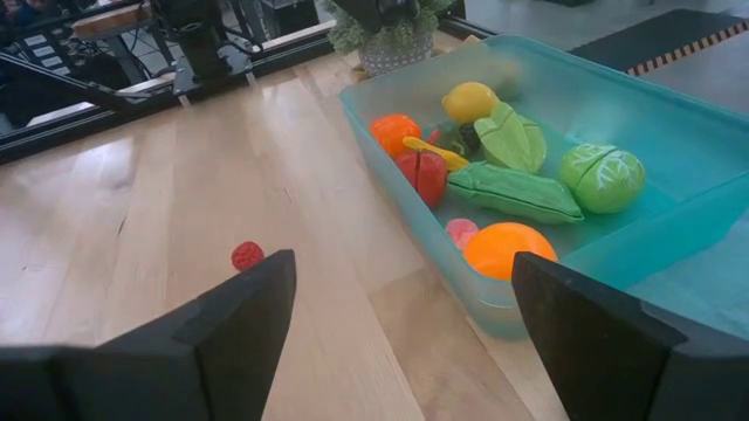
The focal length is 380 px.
### If I tell a helper to swap the lemon @ column 469, row 103 with the red berry @ column 248, row 253, in which direction would they carry the red berry @ column 248, row 253 across the image, left or right?
Options: left | right
right

### With left and right reversed by mistake, which of the lemon @ column 469, row 103 or the red berry @ column 248, row 253 would be picked as 'the one on the right'?
Options: the lemon | the red berry
the red berry

### If the photo were flipped upside down, which of the green pod @ column 531, row 197 or the lemon @ column 469, row 103 would end up nearer the bottom edge?
Options: the lemon | the green pod
the lemon

### Sorting detections by x descending, would the green pod @ column 531, row 197 come before or after an object sitting exactly at the image centre?
Options: after | before
before

### Trimming the image upward from its lower edge, which of the lemon @ column 469, row 103 or the green pod @ column 531, row 197 is the first to be trimmed off?
Options: the lemon | the green pod
the green pod

